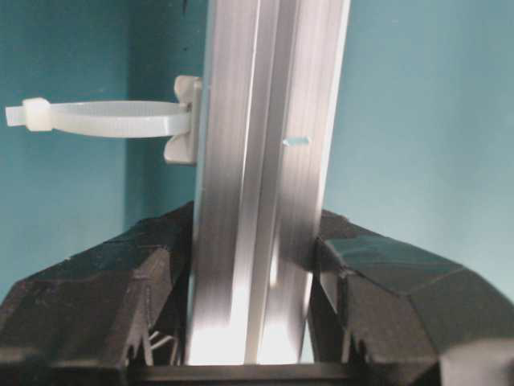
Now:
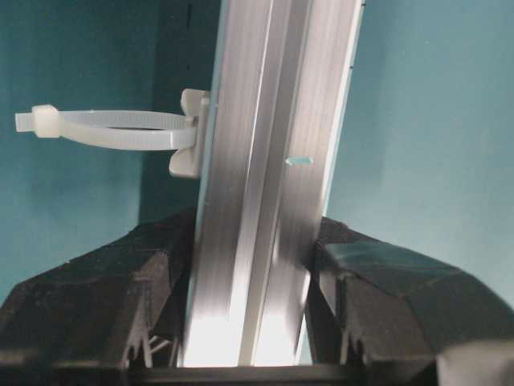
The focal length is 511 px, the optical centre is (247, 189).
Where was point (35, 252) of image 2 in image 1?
[65, 204]
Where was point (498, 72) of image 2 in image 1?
[467, 33]
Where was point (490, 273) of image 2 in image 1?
[467, 214]
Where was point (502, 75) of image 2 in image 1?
[470, 35]
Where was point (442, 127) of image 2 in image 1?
[419, 84]
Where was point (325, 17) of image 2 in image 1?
out of view
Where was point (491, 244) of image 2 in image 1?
[466, 188]
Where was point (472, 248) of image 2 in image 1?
[450, 192]
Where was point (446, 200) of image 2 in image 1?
[425, 149]
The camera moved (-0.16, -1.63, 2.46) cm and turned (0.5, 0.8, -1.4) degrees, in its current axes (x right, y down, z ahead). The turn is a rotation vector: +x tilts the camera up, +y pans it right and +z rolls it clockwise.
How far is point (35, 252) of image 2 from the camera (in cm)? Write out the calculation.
In image 1: (65, 204)
Lens distortion: small
Without the rotation = (65, 204) rotated by (-0.5, -0.8, 1.4) degrees = (57, 204)
Shift in y = 204 - 252 = -48 px
Pixels from centre = 204 - 189 = 15 px
Depth = (focal length · move down - pixels from centre · move ahead) / shift = (511 · (-1.63) - 15 · 2.46) / (-48) = (-832.93 - 36.9) / (-48) = -869.83 / (-48) = 18.1 cm
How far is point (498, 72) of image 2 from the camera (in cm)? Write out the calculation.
In image 1: (467, 33)
Lens distortion: small
Without the rotation = (467, 33) rotated by (-0.5, -0.8, 1.4) degrees = (462, 44)
Shift in x = 462 - 498 = -36 px
Pixels from centre = 462 - 247 = 215 px
Depth = (focal length · move right - pixels from centre · move ahead) / shift = (511 · (-0.16) - 215 · 2.46) / (-36) = (-81.76 - 528.9) / (-36) = -610.66 / (-36) = 17.0 cm
